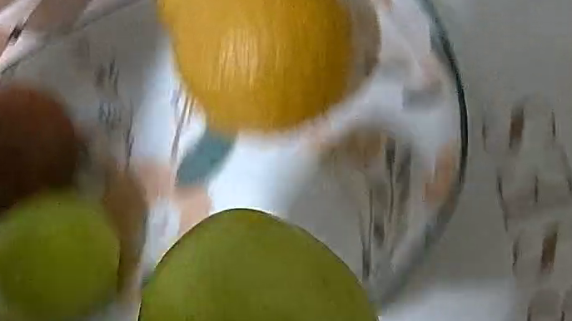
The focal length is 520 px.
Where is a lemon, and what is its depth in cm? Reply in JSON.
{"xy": [259, 41], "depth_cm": 14.4}
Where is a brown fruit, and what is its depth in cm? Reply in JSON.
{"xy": [13, 145], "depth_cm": 19.6}
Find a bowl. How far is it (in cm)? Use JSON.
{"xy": [438, 82], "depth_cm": 15.5}
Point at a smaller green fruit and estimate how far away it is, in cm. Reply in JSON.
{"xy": [51, 259], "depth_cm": 17.9}
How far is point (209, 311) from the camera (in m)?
0.089
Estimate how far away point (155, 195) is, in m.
0.217
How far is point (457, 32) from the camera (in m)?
0.180
